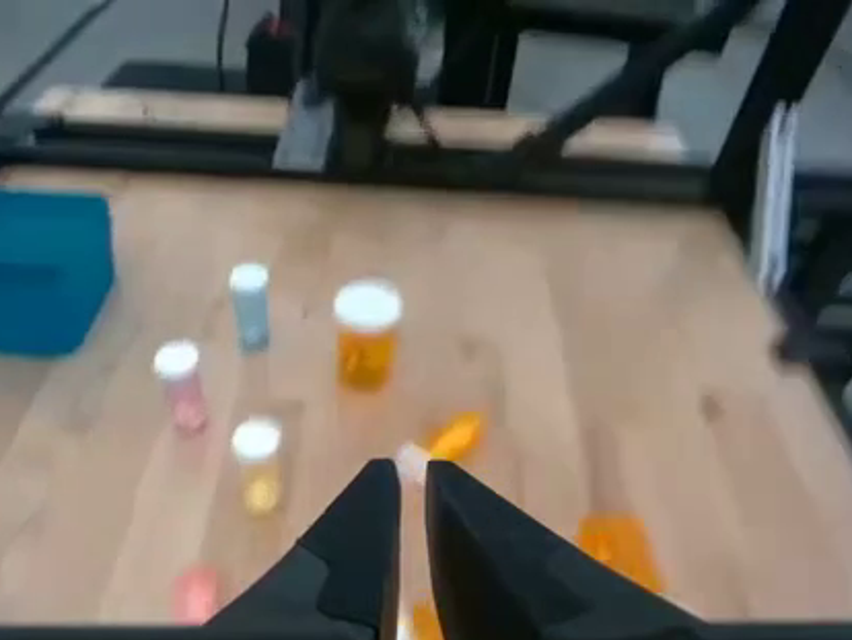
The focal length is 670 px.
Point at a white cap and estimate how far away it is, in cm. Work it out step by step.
Pixel: (369, 301)
Opposite edges: (334, 306), (400, 306)
Size in the image = 400 - 334 = 66 px
Physical size: about 4.3 cm
Depth = focal length * physical size / size in the image = 670 * 4.3 / 66 = 43.7 cm
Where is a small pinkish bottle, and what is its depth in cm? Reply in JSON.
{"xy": [175, 357], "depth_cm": 40.6}
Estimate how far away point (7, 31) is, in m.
3.02
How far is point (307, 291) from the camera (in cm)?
54.8
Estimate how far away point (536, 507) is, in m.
0.41
